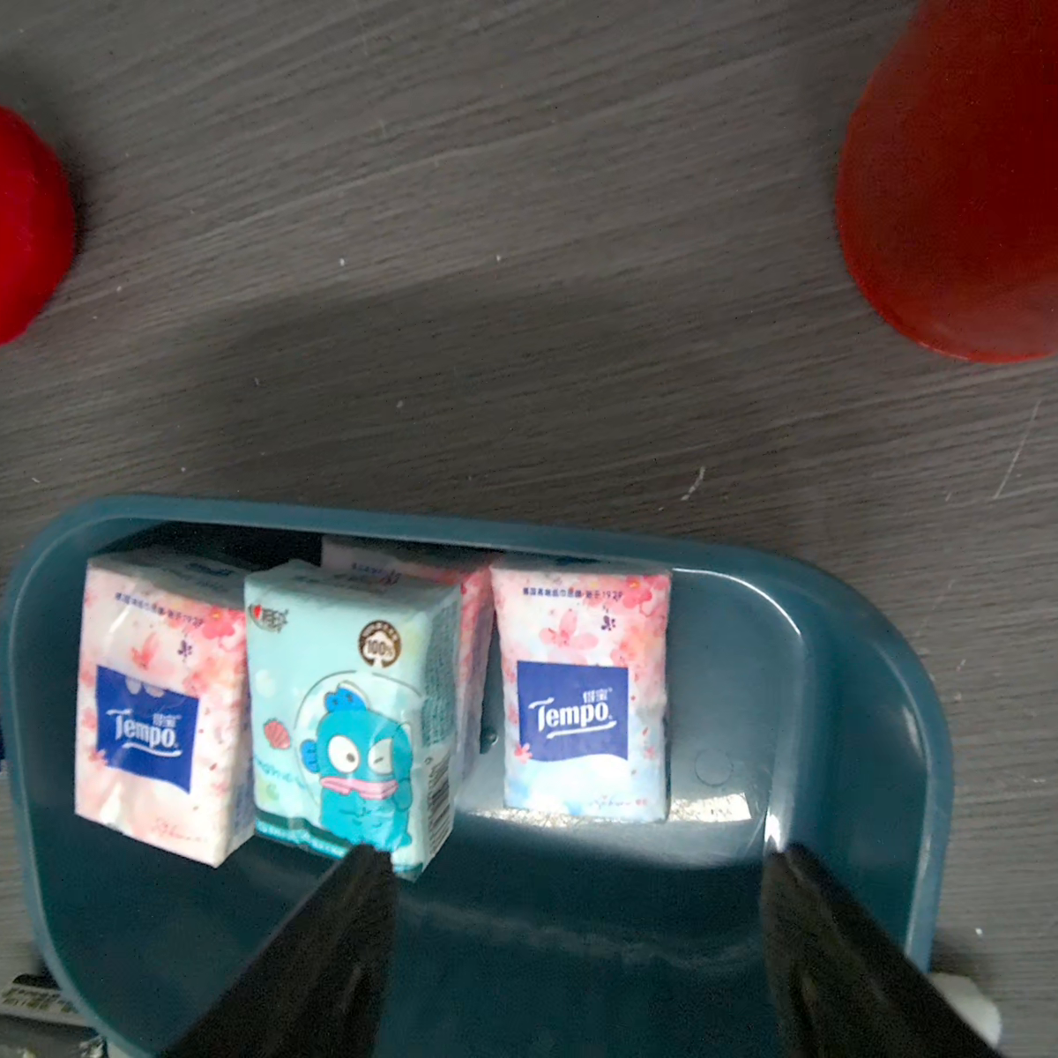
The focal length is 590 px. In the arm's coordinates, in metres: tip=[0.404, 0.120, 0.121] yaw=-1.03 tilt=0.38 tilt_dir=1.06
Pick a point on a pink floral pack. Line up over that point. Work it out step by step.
Pink floral pack: pixel (581, 619)
Where the gripper would land: (652, 687)
Gap right in the picture ≈ -0.020 m
Gap up in the picture ≈ 0.018 m
Picture right, in the arm's axes = (cos(yaw), sin(yaw)) = (cos(-1.03), sin(-1.03)) = (0.515, -0.857)
Picture up, in the arm's axes = (-sin(yaw), cos(yaw)) = (0.857, 0.515)
Move = gap right × picture right + gap up × picture up = -0.020 × (0.515, -0.857) + 0.018 × (0.857, 0.515) = (0.005, 0.026) m
New position = tip + move = (0.404, 0.120) + (0.005, 0.026) = (0.409, 0.146) m
Length of the move = √(0.005² + 0.026²) = 0.026 m
Lined up to begin with (within 0.02 m)? 0.026 ≥ 0.02, so no
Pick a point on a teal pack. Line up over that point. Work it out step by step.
Teal pack: pixel (352, 641)
Where the gripper would land: (652, 687)
Gap right in the picture ≈ -0.069 m
Gap up in the picture ≈ 0.018 m
Picture right, in the arm's axes = (cos(yaw), sin(yaw)) = (cos(-1.03), sin(-1.03)) = (0.515, -0.857)
Picture up, in the arm's axes = (-sin(yaw), cos(yaw)) = (0.857, 0.515)
Move = gap right × picture right + gap up × picture up = -0.069 × (0.515, -0.857) + 0.018 × (0.857, 0.515) = (-0.020, 0.068) m
New position = tip + move = (0.404, 0.120) + (-0.020, 0.068) = (0.384, 0.188) m
Length of the move = √((-0.020)² + 0.068²) = 0.071 m
Lined up to begin with (within 0.02 m)? 0.071 ≥ 0.02, so no
